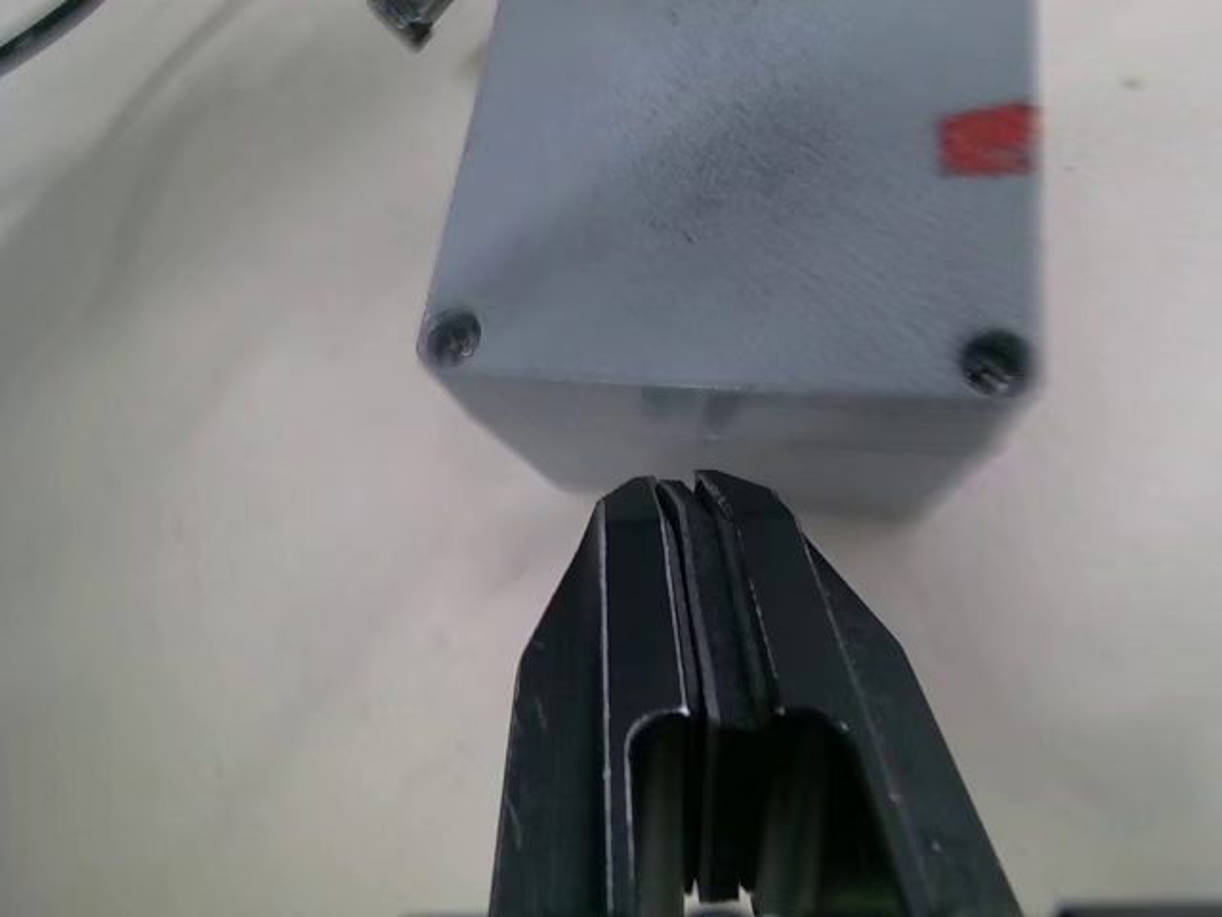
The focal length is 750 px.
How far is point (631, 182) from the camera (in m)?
0.09
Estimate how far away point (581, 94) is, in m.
0.09
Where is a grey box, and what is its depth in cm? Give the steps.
Location: (739, 237)
Edges: (440, 256), (1035, 256)
Span in the image = 1035 - 440 = 595 px
True span: about 6.5 cm
Distance from the camera = focal length * true span / span in the image = 750 * 6.5 / 595 = 8.2 cm
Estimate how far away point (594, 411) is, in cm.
8.9
